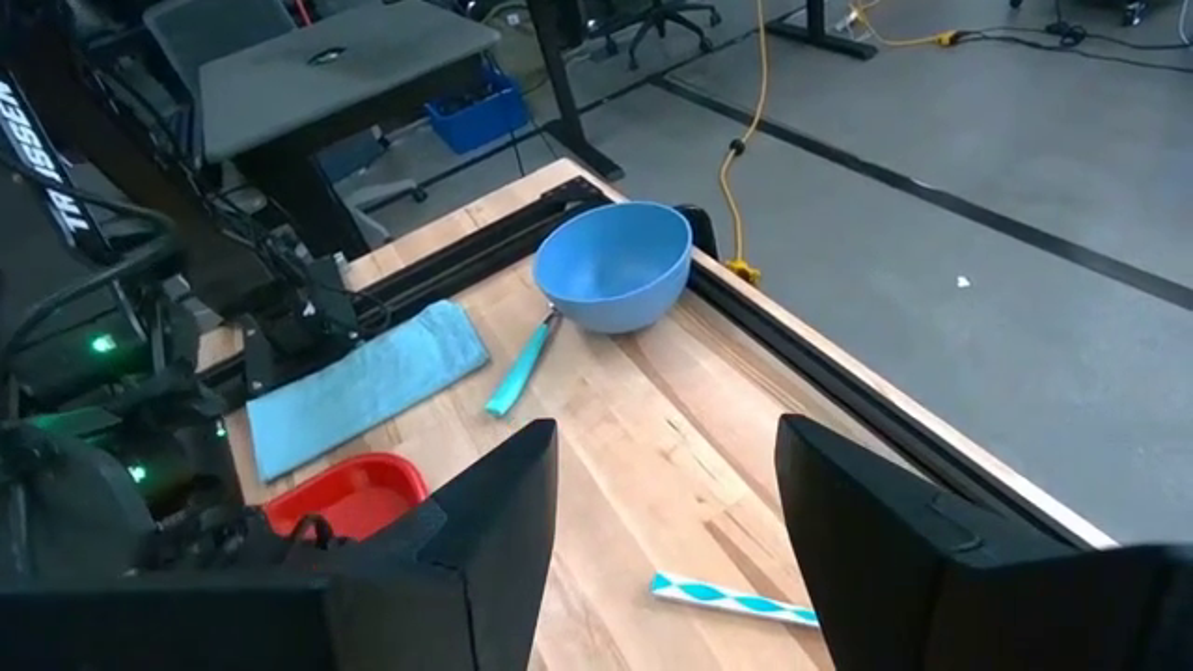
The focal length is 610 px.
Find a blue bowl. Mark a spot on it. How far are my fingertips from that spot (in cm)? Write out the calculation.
Where the fingertips would meet: at (666, 439), depth ≈ 10.9 cm
Blue bowl: at (616, 258), depth ≈ 62.6 cm
Ahead = object depth - fingertip depth = 62.6 - 10.9 = 51.7 cm
Right of the fingertips ≈ -0.1 cm
Down from the fingertips ≈ -9.9 cm
Total distance = √(ahead² + right² + down²) = √(51.7² + (-0.1)² + (-9.9)²) = 52.6 cm
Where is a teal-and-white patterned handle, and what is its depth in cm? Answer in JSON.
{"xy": [673, 588], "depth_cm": 38.4}
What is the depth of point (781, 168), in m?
2.32
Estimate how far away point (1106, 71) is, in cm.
227.3
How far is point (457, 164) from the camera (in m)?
2.94
